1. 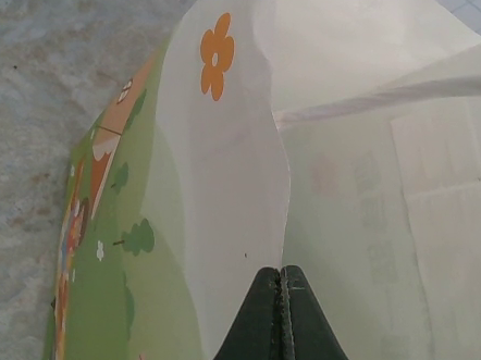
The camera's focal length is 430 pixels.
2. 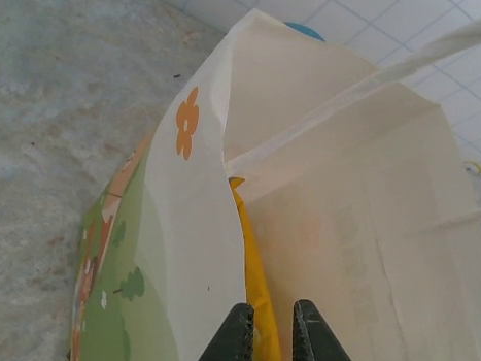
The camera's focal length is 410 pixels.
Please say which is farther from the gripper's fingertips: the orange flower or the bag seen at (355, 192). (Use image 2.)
The bag
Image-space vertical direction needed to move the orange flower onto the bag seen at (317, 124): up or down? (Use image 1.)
Down
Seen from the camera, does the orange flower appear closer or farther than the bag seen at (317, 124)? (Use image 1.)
Closer
